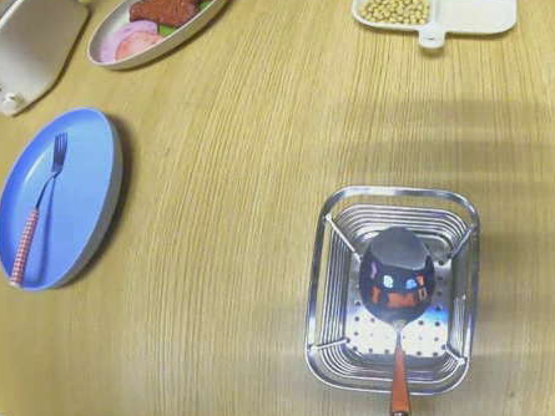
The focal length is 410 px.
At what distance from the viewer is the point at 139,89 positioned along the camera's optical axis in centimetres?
43.1

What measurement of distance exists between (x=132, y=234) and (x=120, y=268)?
36mm

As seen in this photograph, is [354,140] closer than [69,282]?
Yes

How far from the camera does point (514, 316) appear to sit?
9.10 inches

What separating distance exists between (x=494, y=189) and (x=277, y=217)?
164 millimetres

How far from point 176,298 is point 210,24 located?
0.345 metres

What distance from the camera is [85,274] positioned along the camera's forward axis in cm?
37.0

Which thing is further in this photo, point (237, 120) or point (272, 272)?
point (237, 120)

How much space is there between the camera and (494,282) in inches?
9.58

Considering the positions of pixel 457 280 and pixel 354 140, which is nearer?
pixel 457 280

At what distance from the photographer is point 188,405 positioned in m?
0.292

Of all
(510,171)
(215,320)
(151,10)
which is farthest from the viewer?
(151,10)

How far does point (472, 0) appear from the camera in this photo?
0.317 meters

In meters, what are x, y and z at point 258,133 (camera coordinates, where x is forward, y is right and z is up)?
(0.349, -0.019, 0.073)

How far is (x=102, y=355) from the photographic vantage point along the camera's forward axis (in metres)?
0.336

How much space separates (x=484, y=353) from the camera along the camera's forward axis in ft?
0.755

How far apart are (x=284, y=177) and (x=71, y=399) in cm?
33.0

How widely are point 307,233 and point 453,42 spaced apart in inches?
9.18

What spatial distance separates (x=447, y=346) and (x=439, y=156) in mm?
161

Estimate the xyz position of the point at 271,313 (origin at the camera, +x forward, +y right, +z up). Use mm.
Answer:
(292, -7, -87)

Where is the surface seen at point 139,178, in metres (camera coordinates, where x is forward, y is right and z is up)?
(0.381, -0.136, 0.035)

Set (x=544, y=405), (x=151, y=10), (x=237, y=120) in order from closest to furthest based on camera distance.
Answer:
(x=544, y=405), (x=237, y=120), (x=151, y=10)

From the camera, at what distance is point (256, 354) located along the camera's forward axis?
285 millimetres
